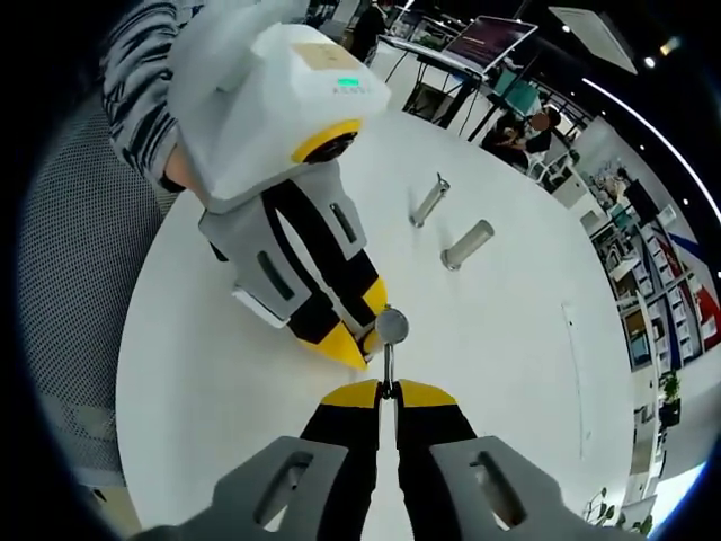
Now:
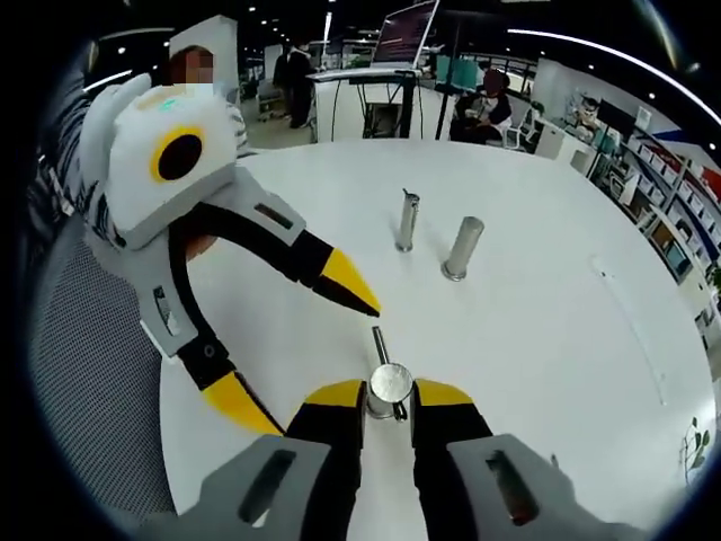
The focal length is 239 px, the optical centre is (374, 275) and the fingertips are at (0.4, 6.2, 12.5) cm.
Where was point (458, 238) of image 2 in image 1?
[467, 234]
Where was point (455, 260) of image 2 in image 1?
[455, 252]
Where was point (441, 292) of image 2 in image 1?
[436, 276]
